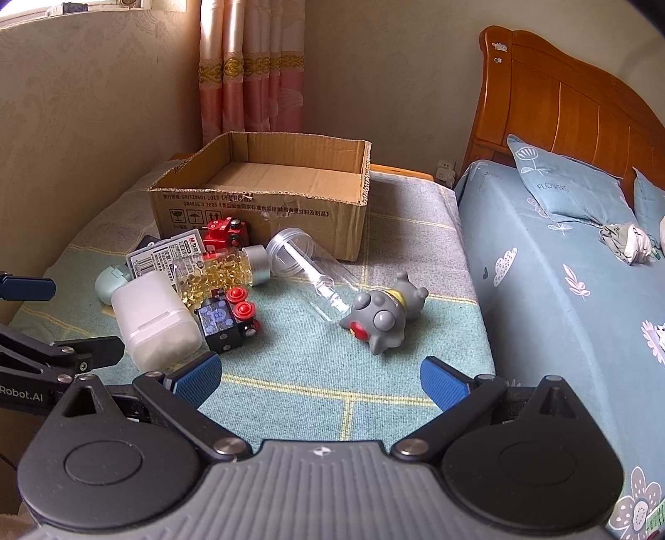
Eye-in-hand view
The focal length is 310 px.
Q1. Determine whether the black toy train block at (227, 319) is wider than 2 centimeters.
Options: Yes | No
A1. Yes

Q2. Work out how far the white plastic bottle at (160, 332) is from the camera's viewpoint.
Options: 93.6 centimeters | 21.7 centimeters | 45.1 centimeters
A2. 21.7 centimeters

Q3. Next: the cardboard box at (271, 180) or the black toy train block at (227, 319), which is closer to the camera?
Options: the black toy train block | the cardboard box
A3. the black toy train block

